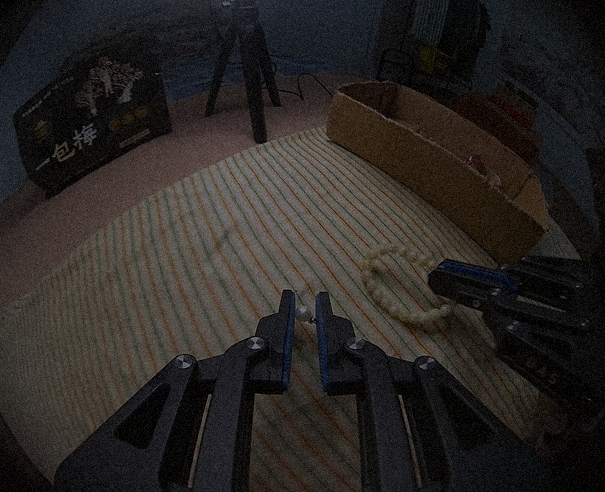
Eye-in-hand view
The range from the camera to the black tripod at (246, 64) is 206 mm.
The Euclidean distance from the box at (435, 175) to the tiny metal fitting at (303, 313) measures 162 mm.
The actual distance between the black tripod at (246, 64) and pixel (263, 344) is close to 274 mm.
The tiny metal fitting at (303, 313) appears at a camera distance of 118 mm.
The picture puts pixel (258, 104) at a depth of 237 mm.
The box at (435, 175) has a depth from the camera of 177 mm.
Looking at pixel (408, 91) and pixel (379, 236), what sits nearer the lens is pixel (379, 236).
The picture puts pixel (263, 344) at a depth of 77 mm.
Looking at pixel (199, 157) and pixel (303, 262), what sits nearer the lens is pixel (303, 262).
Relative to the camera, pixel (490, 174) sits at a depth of 234 mm.
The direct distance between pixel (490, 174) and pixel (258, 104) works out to 317 mm.
